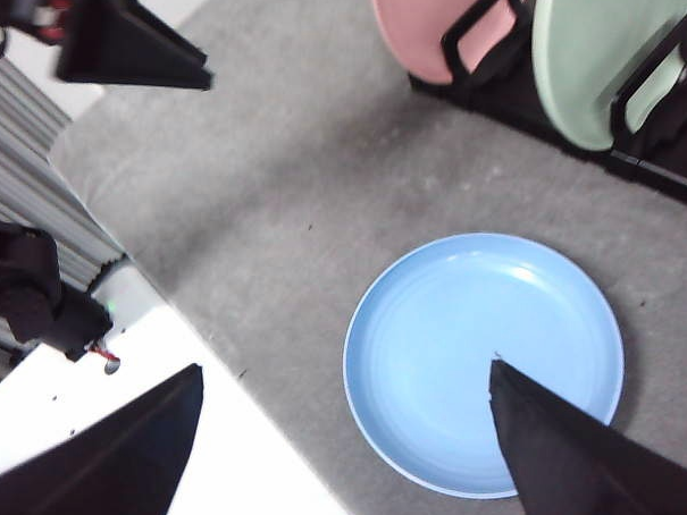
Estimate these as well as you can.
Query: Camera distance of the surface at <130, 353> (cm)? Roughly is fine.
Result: Around 52 centimeters.
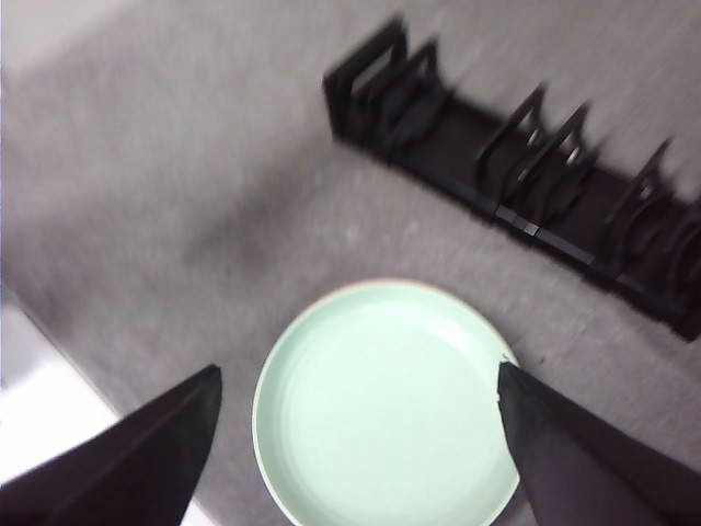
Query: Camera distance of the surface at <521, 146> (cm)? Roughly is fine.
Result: Around 50 centimeters.
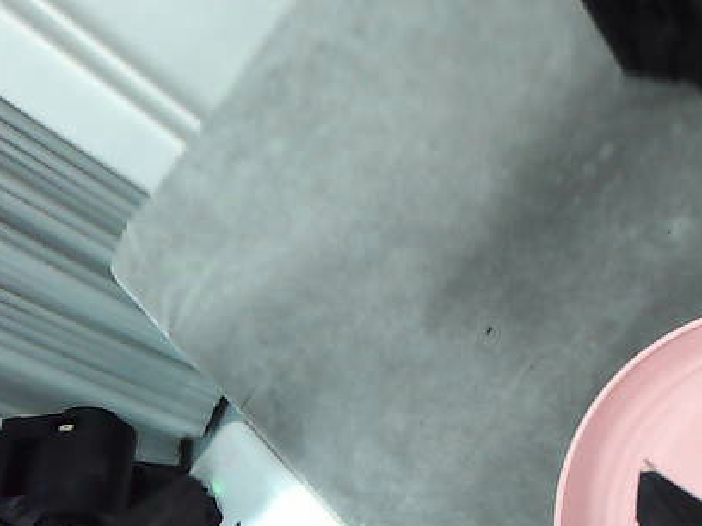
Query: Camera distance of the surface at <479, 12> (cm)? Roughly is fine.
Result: Around 64 centimeters.
